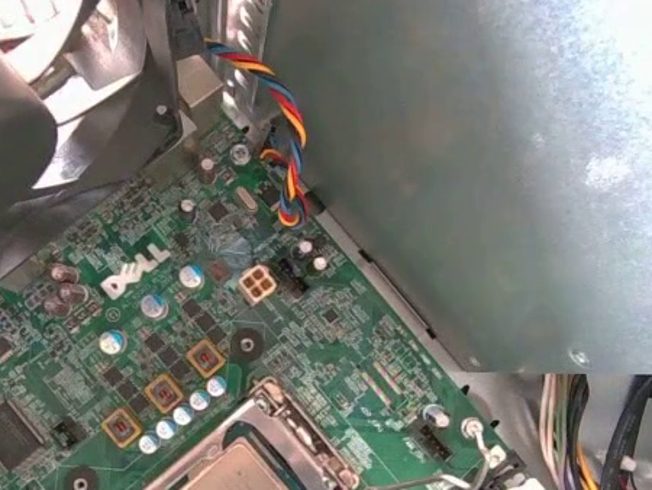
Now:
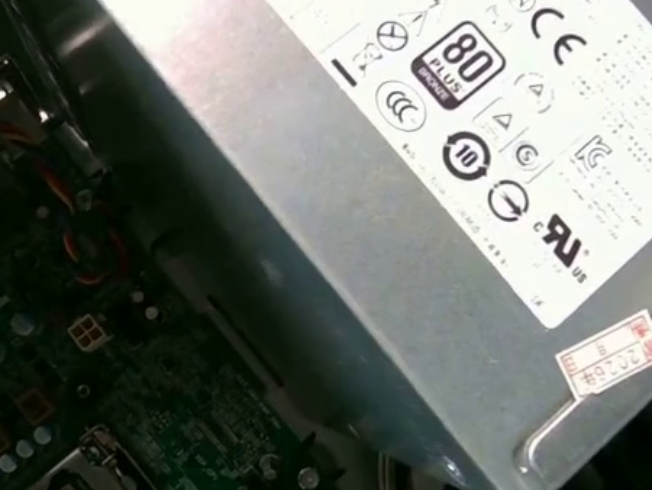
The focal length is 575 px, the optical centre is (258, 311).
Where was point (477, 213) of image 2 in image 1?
out of view
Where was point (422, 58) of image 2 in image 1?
out of view
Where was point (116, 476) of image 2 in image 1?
[290, 427]
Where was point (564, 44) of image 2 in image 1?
out of view
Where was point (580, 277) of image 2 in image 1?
out of view
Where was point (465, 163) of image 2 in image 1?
out of view
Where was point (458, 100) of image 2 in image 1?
out of view
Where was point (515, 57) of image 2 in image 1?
out of view
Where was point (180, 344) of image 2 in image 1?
[340, 296]
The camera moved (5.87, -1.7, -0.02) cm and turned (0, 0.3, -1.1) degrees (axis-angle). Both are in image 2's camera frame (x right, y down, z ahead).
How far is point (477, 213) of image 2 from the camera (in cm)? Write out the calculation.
In image 1: out of view, so can't triangulate
Depth ≈ 7.7 cm
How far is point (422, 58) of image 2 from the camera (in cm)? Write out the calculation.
In image 1: out of view, so can't triangulate
Depth ≈ 7.9 cm
